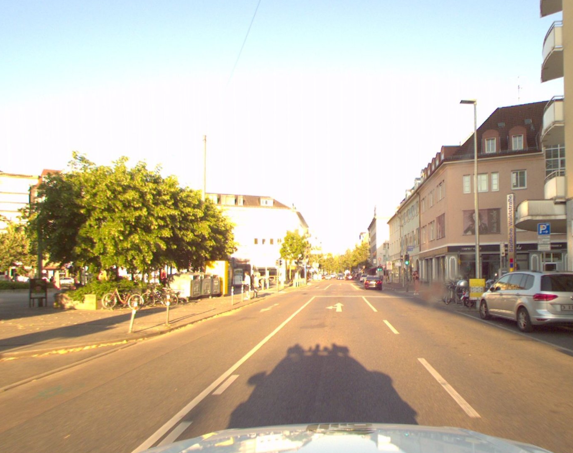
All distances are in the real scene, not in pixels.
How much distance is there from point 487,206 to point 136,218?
27134mm

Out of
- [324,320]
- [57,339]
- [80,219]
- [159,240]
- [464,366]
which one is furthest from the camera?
[159,240]

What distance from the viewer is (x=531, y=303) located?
9572mm

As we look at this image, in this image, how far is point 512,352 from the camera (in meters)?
7.04

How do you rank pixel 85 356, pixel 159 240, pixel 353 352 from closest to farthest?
pixel 353 352
pixel 85 356
pixel 159 240

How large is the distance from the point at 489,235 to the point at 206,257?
74.7ft

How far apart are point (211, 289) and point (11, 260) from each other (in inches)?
1006

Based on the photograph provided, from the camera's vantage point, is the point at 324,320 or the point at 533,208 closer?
the point at 324,320

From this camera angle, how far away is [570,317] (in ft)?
29.5

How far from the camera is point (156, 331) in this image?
11665mm

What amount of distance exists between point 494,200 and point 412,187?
23.8m

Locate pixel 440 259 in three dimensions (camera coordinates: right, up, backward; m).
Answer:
(15.36, -3.25, -38.61)

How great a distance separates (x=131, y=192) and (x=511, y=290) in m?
15.9

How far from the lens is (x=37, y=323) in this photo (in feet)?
43.7

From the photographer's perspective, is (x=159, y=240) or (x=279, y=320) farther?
(x=159, y=240)

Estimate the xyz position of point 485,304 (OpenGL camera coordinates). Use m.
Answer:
(6.65, -2.55, -12.61)

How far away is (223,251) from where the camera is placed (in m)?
29.9

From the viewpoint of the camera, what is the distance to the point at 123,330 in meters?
11.3

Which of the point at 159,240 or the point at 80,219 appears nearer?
the point at 80,219

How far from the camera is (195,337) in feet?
34.0

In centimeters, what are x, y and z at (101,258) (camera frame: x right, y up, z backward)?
(-795, -148, -1878)

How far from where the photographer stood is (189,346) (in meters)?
9.02

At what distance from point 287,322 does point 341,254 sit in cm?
6014
